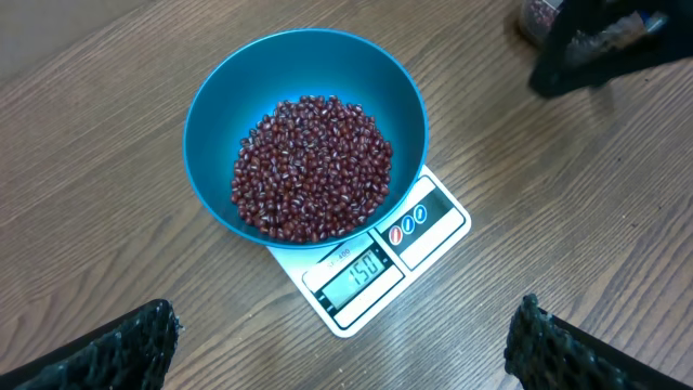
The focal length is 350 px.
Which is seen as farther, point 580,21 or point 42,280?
point 42,280

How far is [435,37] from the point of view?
388 mm

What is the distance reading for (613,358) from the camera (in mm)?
64

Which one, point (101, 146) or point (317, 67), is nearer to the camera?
point (317, 67)

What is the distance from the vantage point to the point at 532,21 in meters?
0.346

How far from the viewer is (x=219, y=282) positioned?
0.308m

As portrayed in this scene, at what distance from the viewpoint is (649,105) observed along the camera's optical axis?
35.3cm

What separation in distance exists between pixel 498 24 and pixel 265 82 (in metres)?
0.276

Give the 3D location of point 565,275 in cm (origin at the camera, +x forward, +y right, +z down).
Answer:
(30.2, 18.9, 6.9)

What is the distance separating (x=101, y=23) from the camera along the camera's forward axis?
403mm

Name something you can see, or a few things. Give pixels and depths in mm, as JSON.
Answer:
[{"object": "scale", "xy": [368, 265], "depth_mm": 294}]

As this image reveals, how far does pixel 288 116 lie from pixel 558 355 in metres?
0.271

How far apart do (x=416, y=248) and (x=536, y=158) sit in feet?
0.505

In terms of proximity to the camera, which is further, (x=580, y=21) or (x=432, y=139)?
(x=432, y=139)

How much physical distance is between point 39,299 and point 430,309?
34.2 centimetres

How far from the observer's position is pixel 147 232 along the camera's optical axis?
1.064 ft

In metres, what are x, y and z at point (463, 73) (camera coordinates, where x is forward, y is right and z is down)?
(0.372, 0.123, -0.130)

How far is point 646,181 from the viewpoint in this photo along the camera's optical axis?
32.8 cm
